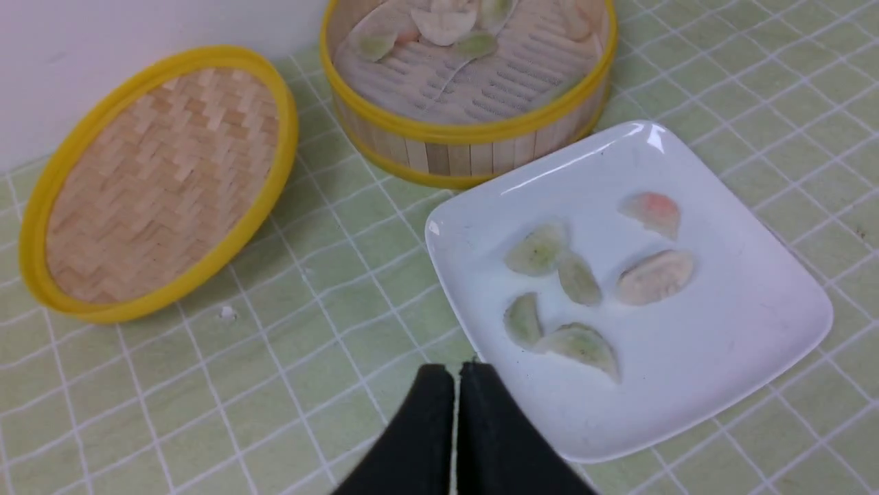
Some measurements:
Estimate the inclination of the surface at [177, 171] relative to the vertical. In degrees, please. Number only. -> 73
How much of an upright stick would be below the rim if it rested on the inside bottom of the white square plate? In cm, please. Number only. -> 1.8
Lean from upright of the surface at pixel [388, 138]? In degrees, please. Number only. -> 1
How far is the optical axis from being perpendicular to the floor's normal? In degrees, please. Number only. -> 57
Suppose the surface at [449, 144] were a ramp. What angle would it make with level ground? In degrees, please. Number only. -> 89
